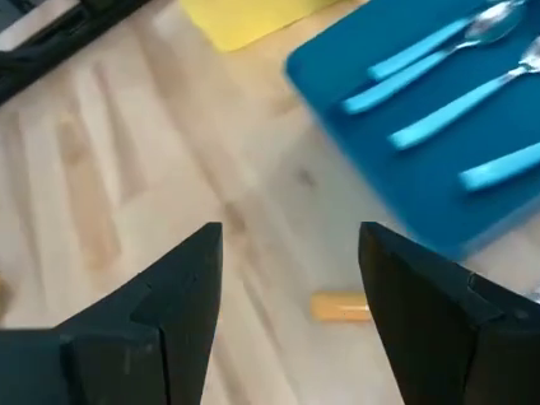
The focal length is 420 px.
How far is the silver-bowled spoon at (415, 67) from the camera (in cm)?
32.8
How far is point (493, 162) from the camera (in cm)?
27.6
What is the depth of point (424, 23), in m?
0.34
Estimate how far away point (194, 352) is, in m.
0.07
